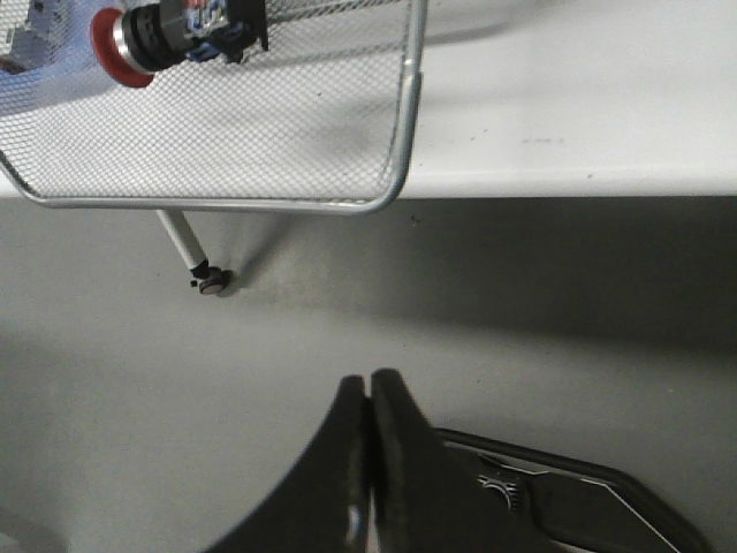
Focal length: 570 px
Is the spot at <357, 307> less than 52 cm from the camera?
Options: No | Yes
No
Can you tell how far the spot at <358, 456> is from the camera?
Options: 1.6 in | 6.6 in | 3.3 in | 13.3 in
3.3 in
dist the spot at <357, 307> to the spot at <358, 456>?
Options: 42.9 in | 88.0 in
42.9 in
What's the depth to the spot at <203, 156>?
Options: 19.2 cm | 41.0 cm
41.0 cm
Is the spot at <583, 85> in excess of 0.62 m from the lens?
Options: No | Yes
No
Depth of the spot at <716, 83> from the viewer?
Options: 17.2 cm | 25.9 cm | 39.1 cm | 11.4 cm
25.9 cm
